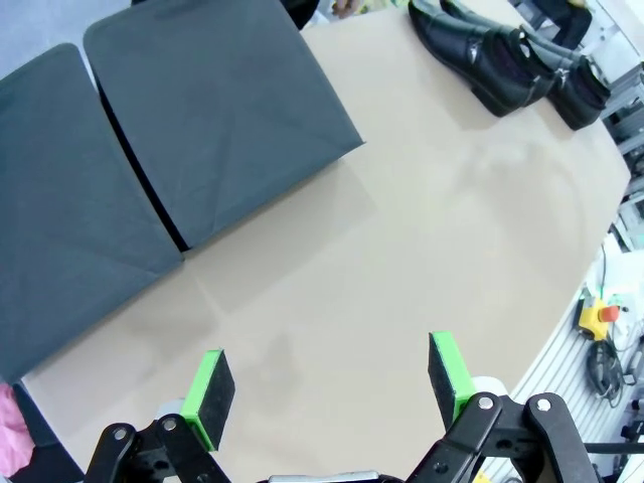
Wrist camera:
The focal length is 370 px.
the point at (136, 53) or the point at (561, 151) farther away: The point at (561, 151)
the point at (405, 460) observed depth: 375mm
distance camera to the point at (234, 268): 374mm
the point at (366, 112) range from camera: 473mm
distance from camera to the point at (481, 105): 554mm
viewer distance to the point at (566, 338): 669mm
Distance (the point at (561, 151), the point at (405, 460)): 627mm
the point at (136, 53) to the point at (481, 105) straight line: 527mm
